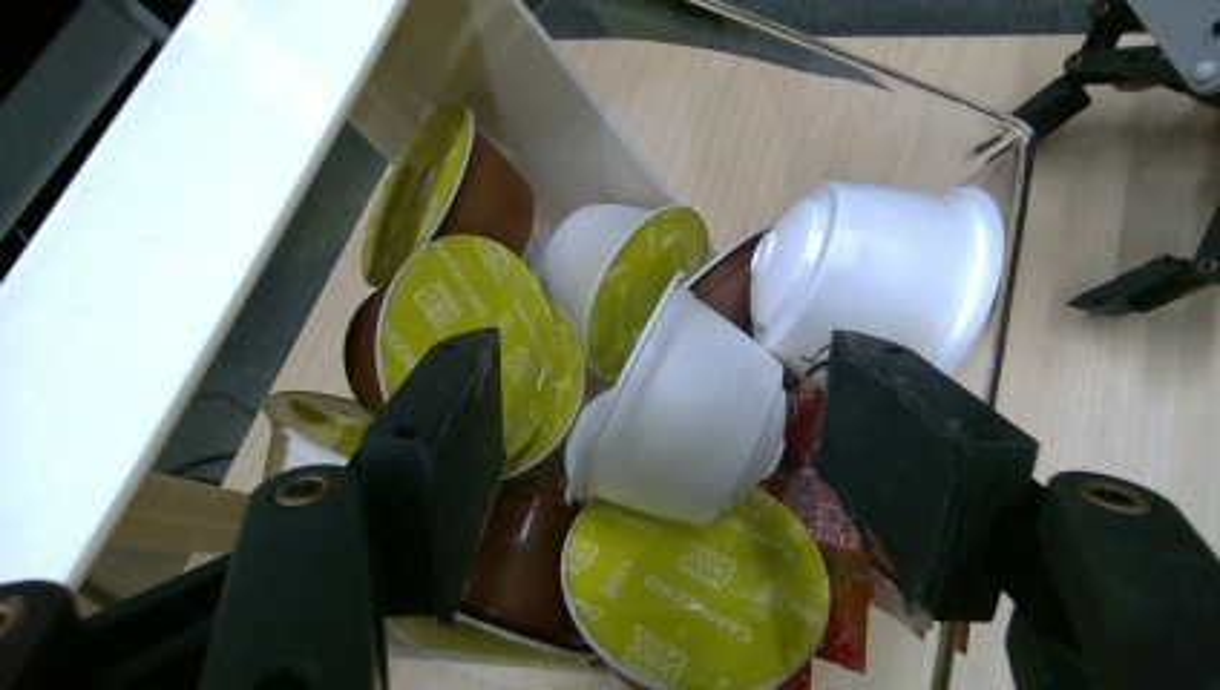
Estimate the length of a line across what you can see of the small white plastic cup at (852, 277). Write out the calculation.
Real span ≈ 4.4 cm
Edge pixels: (752, 277), (999, 277)
Apparent span = 999 − 752 = 247 px
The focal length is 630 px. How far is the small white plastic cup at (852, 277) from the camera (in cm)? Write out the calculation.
Distance = focal length × real span ÷ apparent span = 630 × 4.4 ÷ 247 = 11.2 cm
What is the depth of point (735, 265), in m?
0.148
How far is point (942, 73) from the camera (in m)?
0.360
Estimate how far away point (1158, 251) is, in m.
0.285
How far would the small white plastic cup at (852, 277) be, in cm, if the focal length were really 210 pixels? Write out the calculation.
Distance = focal length × real span ÷ apparent span = 210 × 4.4 ÷ 247 = 3.7 cm
